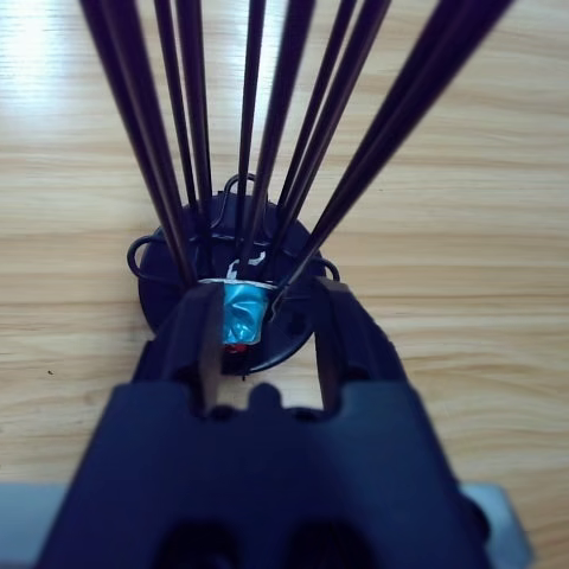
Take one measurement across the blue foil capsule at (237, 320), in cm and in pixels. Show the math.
Physical size ≈ 2.6 cm
Edge pixels: (235, 344), (242, 282)
Apparent size = √((242 - 235)² + (344 - 282)²) = 62 px
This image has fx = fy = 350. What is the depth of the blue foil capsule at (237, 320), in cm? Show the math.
Distance = focal length · physical size / apparent size = 350 · 2.6 / 62 = 14.7 cm
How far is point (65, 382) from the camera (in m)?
0.193
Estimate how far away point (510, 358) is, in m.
0.231
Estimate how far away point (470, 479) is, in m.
0.209
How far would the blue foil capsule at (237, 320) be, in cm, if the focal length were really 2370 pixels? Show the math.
Distance = focal length · physical size / apparent size = 2370 · 2.6 / 62 = 99.4 cm
